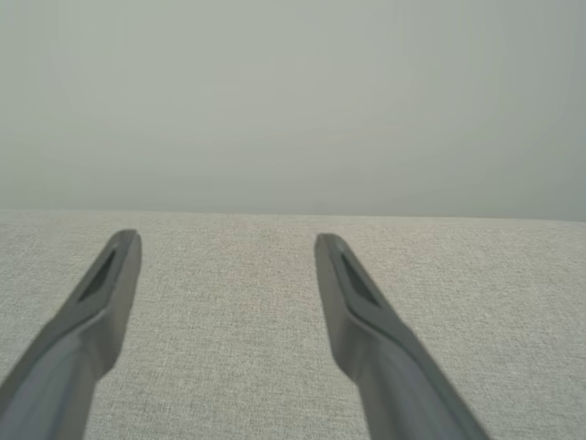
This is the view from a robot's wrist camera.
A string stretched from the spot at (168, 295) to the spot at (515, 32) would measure 52.4 cm.
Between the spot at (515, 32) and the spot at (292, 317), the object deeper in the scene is the spot at (515, 32).
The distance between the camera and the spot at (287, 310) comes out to 32.7 cm.
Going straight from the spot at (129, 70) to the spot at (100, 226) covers 28.5 cm.
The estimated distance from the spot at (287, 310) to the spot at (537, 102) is 48.3 cm.
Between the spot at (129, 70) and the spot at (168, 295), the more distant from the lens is the spot at (129, 70).
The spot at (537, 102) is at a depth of 61.9 cm.
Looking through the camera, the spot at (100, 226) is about 42.7 cm away.
